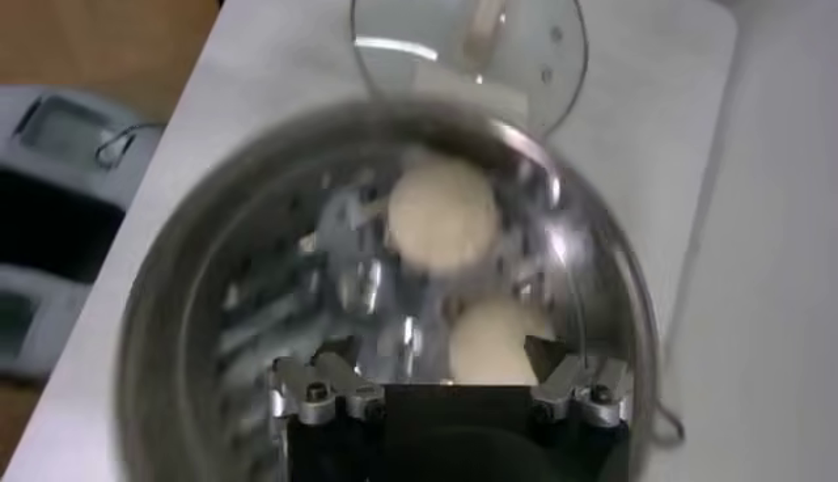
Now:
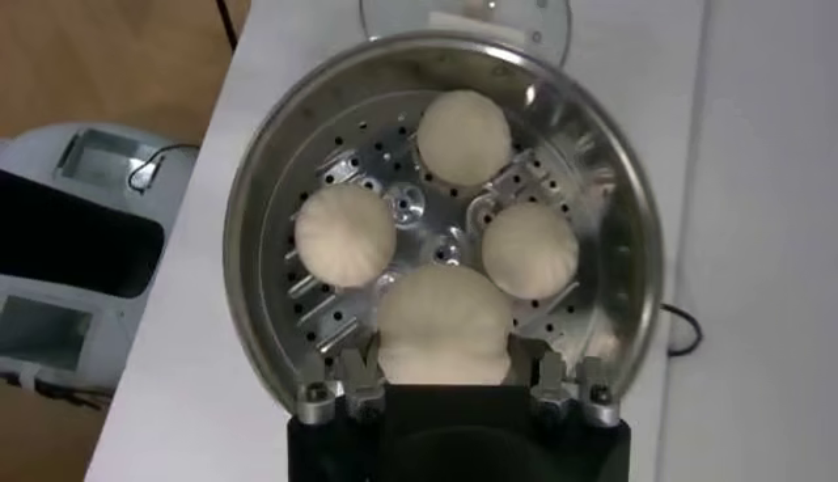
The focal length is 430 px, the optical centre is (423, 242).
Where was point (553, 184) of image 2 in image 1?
[541, 269]
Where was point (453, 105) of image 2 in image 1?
[434, 176]
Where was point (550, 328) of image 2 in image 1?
hidden
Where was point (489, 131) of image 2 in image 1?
[472, 212]
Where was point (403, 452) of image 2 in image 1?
on the gripper
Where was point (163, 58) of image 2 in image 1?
[147, 22]
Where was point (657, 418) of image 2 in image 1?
out of view
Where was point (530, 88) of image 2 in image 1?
[525, 166]
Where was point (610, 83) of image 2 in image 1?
[619, 131]
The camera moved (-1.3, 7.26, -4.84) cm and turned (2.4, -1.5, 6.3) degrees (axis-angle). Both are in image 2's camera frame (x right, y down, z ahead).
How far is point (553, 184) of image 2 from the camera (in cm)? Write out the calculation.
Same point in image 1: (541, 269)
Lens distortion: small
With the camera's turn undone = (541, 269) rotated by (-2.4, 1.5, -6.3) degrees = (557, 273)
Parallax in y = 273 − 184 = 89 px
Pixels from centre = 273 − 242 = 31 px
Depth = (focal length × move down − pixels from centre × move ahead) ÷ parallax = (430 × 7.26 − 31 × (-4.84)) ÷ 89 = (3121.8 − (-150.04)) ÷ 89 = 3271.84 ÷ 89 = 36.8 cm
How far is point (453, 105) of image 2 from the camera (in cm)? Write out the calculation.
Same point in image 1: (434, 176)
Lens distortion: small
With the camera's turn undone = (434, 176) rotated by (-2.4, 1.5, -6.3) degrees = (439, 193)
Parallax in y = 193 − 105 = 88 px
Pixels from centre = 193 − 242 = -49 px
Depth = (focal length × move down − pixels from centre × move ahead) ÷ parallax = (430 × 7.26 − (-49) × (-4.84)) ÷ 88 = (3121.8 − 237.16) ÷ 88 = 2884.64 ÷ 88 = 32.8 cm
